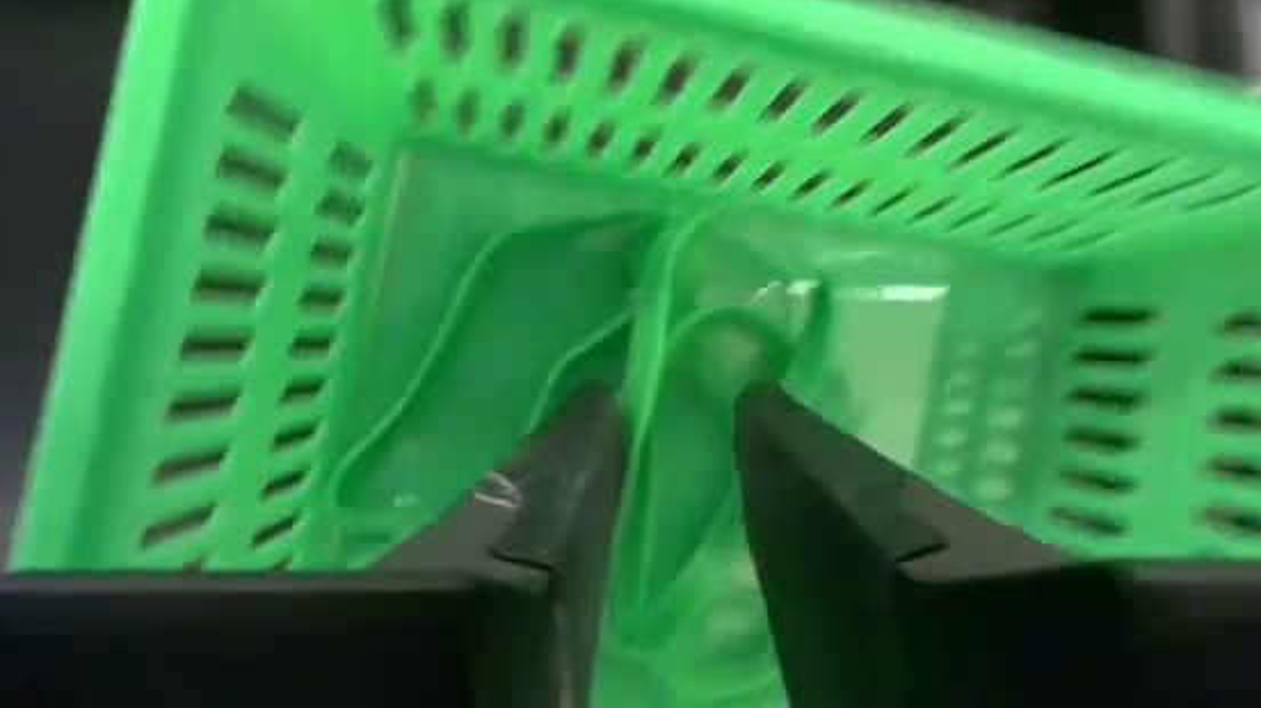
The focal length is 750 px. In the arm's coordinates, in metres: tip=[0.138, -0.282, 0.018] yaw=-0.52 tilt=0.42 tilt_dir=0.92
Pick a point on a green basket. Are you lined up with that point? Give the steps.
Green basket: pixel (645, 277)
Going straight down, the gripper lands at: (672, 410)
Gap right in the image ≈ -0.005 m
Gap up in the image ≈ 0.023 m
Image right, in the arm's axes = (cos(yaw), sin(yaw)) = (cos(-0.52), sin(-0.52)) = (0.868, -0.497)
Image up, in the arm's axes = (-sin(yaw), cos(yaw)) = (0.497, 0.868)
Move = gap right * image right + gap up * image up = -0.005 * (0.868, -0.497) + 0.023 * (0.497, 0.868) = (0.007, 0.022) m
Goal = tip + move = (0.138, -0.282) + (0.007, 0.022) = (0.145, -0.260) m
Length of the move = sqrt(0.007^2 + 0.022^2) = 0.023 m
Lined up (within 0.02 m)? 0.023 >= 0.02, so no
